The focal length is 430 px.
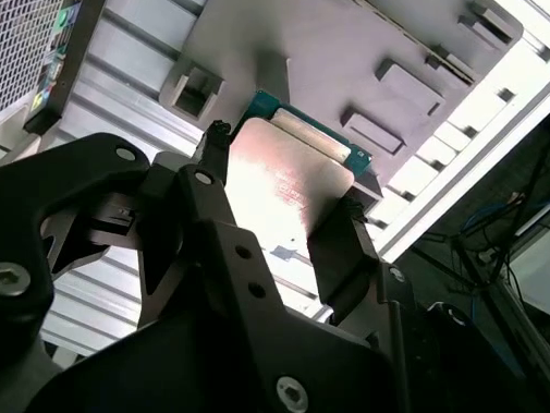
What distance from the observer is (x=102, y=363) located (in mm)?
60

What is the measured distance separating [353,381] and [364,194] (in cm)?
31.7

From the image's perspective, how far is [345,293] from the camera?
0.130 meters

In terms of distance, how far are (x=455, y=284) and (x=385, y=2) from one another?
1459 mm

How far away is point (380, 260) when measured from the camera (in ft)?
0.415

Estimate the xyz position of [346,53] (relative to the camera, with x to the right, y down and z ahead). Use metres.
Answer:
(0.057, -0.121, 0.348)

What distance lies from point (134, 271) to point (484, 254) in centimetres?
126.8

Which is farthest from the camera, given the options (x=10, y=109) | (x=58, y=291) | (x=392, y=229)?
(x=58, y=291)

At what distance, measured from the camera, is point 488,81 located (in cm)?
36.9

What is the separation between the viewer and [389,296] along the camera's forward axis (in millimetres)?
107

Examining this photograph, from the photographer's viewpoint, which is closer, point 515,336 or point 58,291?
point 58,291

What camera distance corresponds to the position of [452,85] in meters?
0.360

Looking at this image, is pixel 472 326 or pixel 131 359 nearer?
pixel 131 359

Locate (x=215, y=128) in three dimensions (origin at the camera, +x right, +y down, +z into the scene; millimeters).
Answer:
(-20, -26, 142)

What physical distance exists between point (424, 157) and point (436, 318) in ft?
1.051

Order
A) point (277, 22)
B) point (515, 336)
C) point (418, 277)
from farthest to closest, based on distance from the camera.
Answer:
1. point (418, 277)
2. point (515, 336)
3. point (277, 22)

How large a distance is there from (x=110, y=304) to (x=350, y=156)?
44.4 cm

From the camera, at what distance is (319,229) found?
0.513 feet

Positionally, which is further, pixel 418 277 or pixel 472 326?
pixel 418 277

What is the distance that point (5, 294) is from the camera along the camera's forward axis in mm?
59

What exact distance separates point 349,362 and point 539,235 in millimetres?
1475

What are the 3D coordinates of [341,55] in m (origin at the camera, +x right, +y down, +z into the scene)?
(0.052, -0.120, 0.348)

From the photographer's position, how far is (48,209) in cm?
7.7
